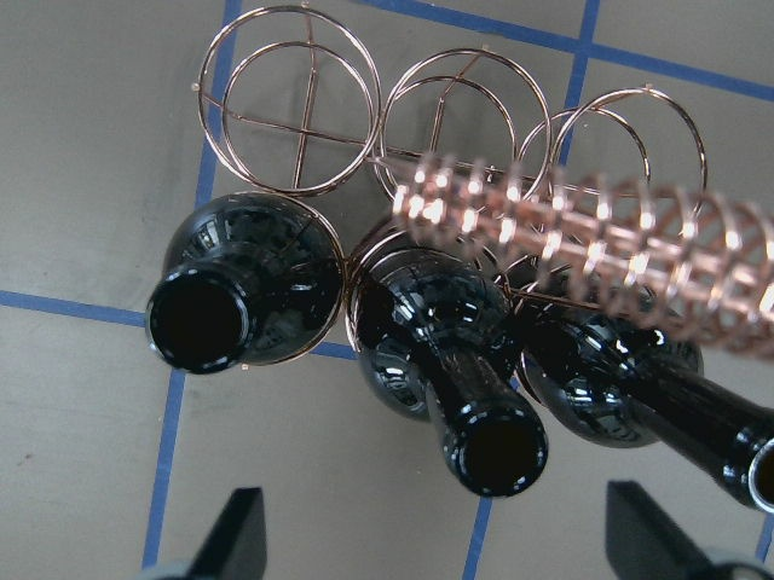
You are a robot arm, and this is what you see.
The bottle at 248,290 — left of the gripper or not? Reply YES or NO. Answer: YES
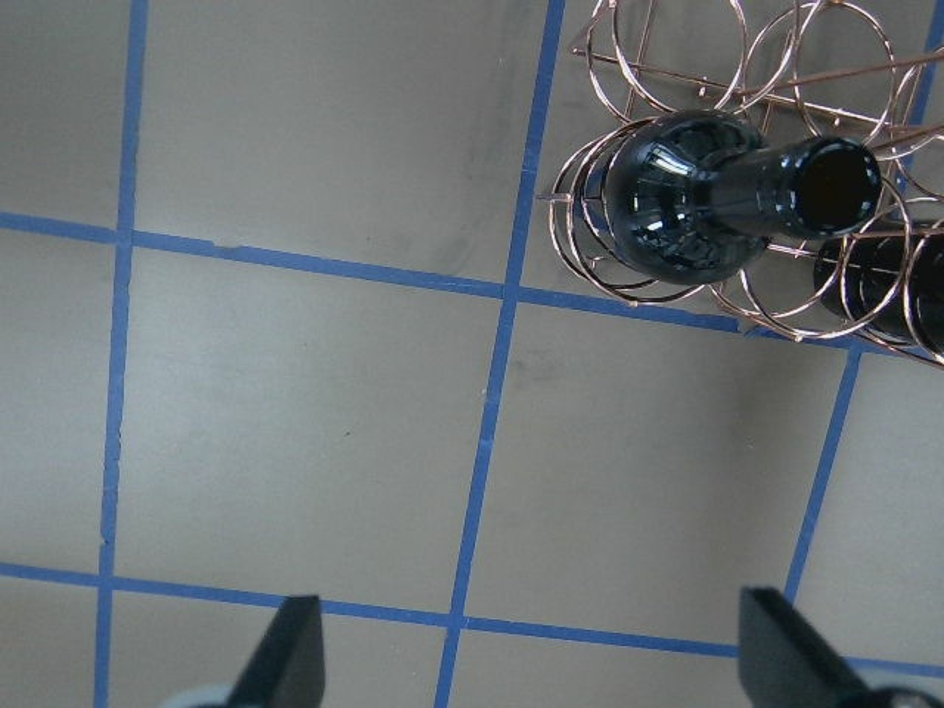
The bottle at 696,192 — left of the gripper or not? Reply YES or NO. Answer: NO
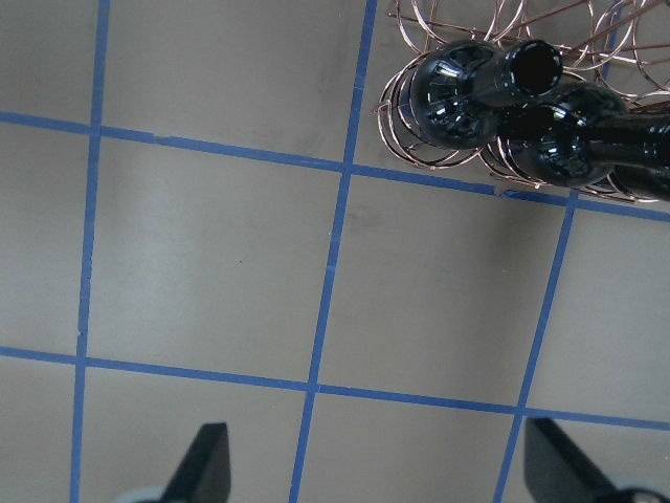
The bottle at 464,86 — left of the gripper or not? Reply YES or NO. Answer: NO
